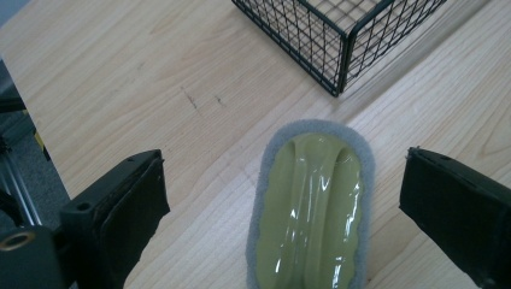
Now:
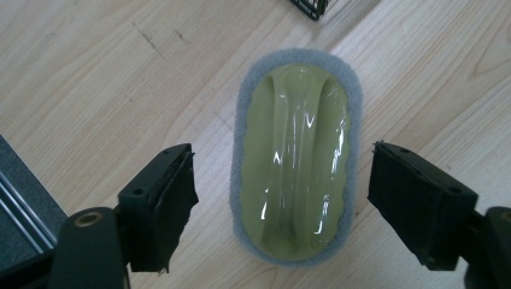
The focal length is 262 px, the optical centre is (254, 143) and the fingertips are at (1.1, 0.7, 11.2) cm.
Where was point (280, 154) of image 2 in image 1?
[296, 212]
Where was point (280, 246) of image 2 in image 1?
out of view
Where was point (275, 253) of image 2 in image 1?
out of view
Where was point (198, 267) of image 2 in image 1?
out of view
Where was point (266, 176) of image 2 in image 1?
[282, 231]
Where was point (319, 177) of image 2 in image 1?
[332, 238]
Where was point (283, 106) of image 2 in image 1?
[302, 168]
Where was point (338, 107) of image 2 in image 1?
[351, 174]
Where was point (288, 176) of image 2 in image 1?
[302, 233]
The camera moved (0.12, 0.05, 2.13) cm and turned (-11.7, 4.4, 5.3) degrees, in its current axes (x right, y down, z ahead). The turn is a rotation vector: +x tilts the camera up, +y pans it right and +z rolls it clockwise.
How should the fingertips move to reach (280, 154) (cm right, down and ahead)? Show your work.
In image 1: (296, 212)
Lens distortion: small
Corrected for the turn = (296, 212) rotated by (11.7, -4.4, -5.3) degrees = (278, 154)
Disparity in x = 278 - 280 = -2 px, too small to triangulate
Estimated depth: about 13.6 cm
Right of the camera = (x - centre x) * depth / focal length = (280 - 254) * 13.6 / 262 = 1.3 cm
Down from the camera = (y - centre y) * depth / focal length = (154 - 143) * 13.6 / 262 = 0.6 cm
From the fingertips = (right, down, depth) - fingertips = (1.3, 0.6, 13.6) - (1.1, 0.7, 11.2) = (0.2, -0.1, 2.4) cm
Would the fingertips close on that exact spot? no
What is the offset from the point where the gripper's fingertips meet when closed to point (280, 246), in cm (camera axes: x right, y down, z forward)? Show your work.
In image 1: out of view, so can't triangulate
Estimated depth: about 14.2 cm
Right of the camera = (x - centre x) * depth / focal length = (280 - 254) * 14.2 / 262 = 1.4 cm
Down from the camera = (y - centre y) * depth / focal length = (246 - 143) * 14.2 / 262 = 5.6 cm
From the fingertips = (right, down, depth) - fingertips = (1.4, 5.6, 14.2) - (1.1, 0.7, 11.2) = (0.3, 4.9, 3.0) cm
Would the fingertips close on that exact spot? no
